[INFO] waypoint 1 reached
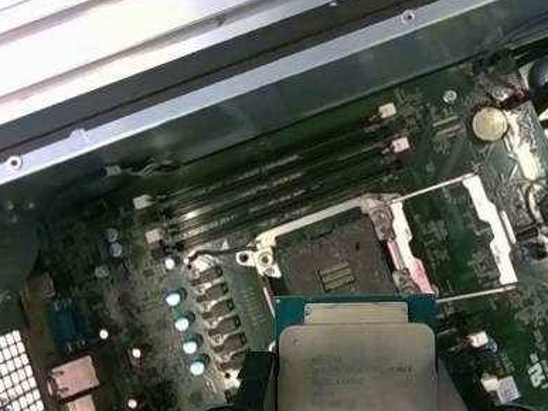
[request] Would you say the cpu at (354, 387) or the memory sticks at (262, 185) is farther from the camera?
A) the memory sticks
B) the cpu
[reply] A) the memory sticks
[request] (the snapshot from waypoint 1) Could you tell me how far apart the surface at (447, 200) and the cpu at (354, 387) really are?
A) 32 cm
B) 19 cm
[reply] B) 19 cm
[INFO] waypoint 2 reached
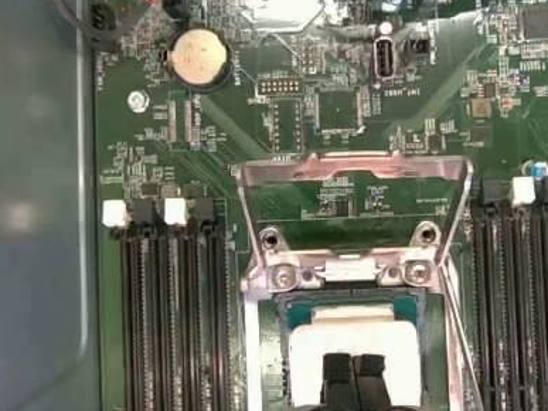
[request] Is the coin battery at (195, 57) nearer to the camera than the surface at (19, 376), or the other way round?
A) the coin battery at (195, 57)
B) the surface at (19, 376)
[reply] B) the surface at (19, 376)
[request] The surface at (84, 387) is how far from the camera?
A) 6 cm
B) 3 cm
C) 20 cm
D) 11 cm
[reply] C) 20 cm
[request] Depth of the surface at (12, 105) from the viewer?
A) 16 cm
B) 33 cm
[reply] A) 16 cm
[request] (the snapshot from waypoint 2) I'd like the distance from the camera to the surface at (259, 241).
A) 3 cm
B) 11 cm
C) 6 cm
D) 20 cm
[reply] D) 20 cm
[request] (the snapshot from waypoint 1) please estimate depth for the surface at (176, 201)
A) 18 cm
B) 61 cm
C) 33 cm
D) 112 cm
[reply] C) 33 cm
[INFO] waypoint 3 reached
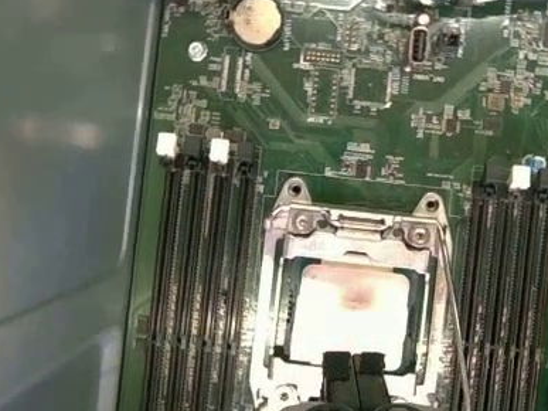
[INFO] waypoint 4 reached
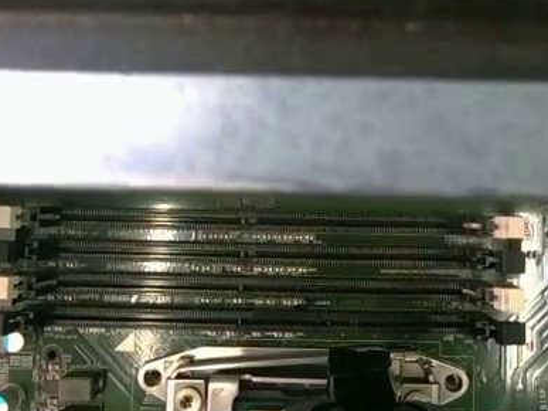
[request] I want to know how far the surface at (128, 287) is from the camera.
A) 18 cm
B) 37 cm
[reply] A) 18 cm
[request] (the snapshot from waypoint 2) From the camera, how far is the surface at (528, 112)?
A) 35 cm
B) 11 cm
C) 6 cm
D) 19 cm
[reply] D) 19 cm
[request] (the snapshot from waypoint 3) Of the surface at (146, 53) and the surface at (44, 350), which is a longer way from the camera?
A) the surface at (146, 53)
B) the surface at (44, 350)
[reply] A) the surface at (146, 53)
